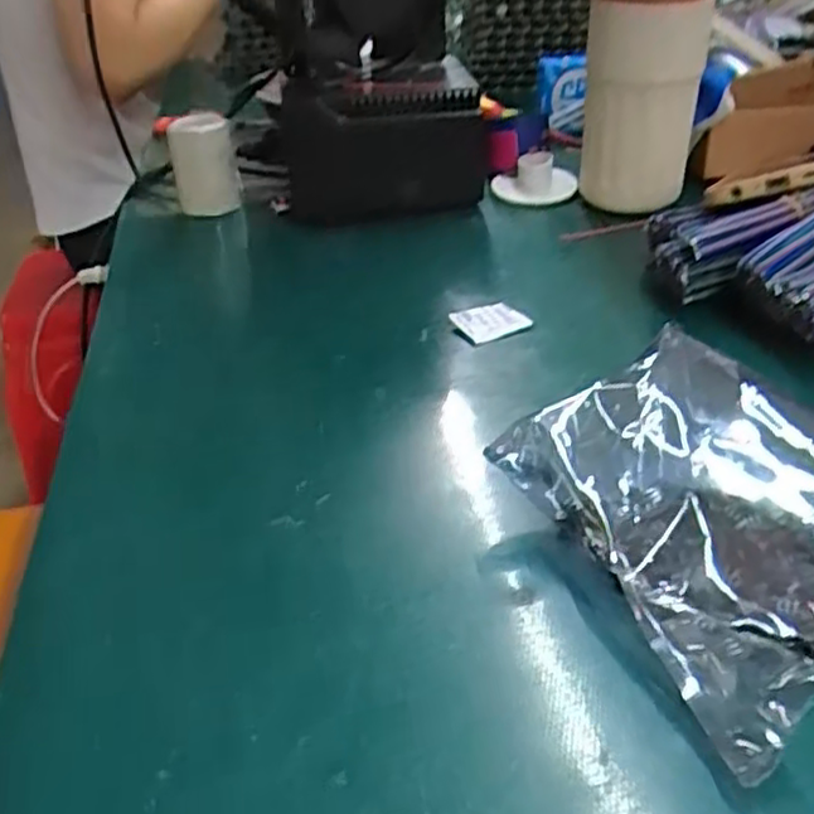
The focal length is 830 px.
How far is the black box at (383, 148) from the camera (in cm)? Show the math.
Endpoints: (283, 152), (487, 152)
Actual size: about 15.5 cm
Size in pixels = 487 - 283 = 204 px
Depth = focal length * actual size / size in pixels = 830 * 15.5 / 204 = 63.1 cm
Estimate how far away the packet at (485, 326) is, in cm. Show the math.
Endpoints: (448, 316), (533, 323)
Actual size: about 4.8 cm
Size in pixels = sqrt((533 - 448)^2 + (323 - 316)^2) = 85 px
Depth = focal length * actual size / size in pixels = 830 * 4.8 / 85 = 46.9 cm
